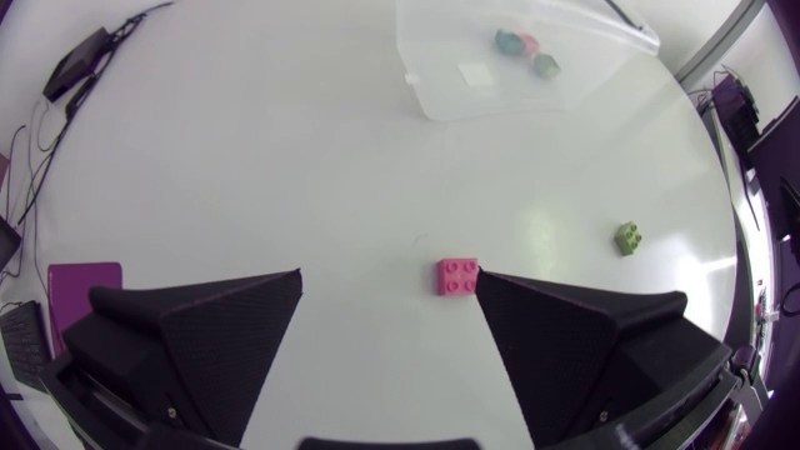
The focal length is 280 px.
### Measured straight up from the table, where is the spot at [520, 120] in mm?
0

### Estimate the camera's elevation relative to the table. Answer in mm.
249

